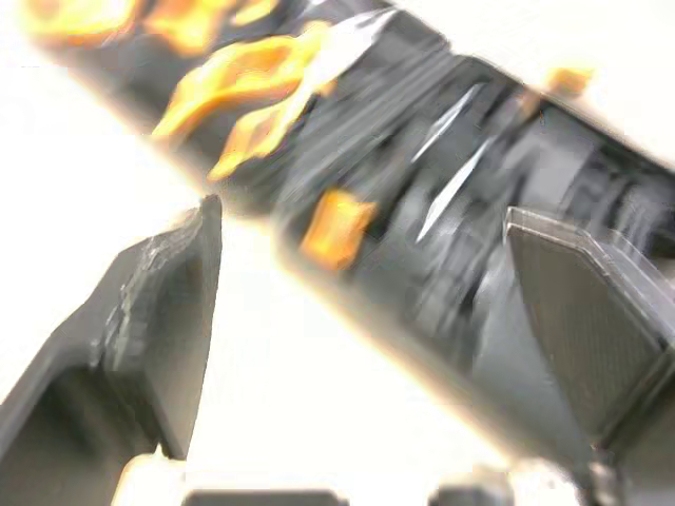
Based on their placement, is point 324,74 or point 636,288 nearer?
point 636,288

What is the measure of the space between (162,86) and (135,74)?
1.9 centimetres

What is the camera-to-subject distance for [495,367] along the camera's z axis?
6.56 inches

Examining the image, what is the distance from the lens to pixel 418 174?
0.219 metres

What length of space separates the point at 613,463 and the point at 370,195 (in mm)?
154

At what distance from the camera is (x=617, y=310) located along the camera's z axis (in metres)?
0.062

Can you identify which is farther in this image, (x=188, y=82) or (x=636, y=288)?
(x=188, y=82)

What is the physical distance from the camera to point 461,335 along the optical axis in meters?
0.173

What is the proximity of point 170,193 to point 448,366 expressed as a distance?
0.488ft

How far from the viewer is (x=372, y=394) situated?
6.25 inches

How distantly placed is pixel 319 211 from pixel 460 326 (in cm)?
8.1

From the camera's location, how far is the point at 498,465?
0.484 feet

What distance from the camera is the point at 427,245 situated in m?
0.195

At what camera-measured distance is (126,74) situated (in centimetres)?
22.2

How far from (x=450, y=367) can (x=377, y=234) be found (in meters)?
0.067

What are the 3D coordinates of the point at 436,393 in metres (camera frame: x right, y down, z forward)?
(0.039, 0.057, 0.163)

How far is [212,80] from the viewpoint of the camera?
0.224 metres

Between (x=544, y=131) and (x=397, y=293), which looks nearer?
(x=397, y=293)

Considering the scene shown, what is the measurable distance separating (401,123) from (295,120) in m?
0.063

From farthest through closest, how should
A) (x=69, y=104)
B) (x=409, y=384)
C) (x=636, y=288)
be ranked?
(x=69, y=104) > (x=409, y=384) > (x=636, y=288)

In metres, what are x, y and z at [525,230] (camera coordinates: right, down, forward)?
(0.042, -0.005, 0.091)

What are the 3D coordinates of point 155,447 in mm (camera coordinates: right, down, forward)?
(-29, 31, 65)

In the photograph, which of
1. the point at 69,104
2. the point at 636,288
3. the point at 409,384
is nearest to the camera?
the point at 636,288
